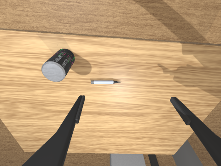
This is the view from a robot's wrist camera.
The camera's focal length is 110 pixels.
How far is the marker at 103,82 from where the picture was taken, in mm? 461 mm
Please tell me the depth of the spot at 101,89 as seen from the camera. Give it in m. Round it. 0.50 m
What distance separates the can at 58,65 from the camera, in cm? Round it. 30 cm
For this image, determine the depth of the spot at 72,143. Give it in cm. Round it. 75 cm
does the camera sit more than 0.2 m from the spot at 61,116 yes
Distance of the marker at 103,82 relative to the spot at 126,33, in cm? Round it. 71 cm
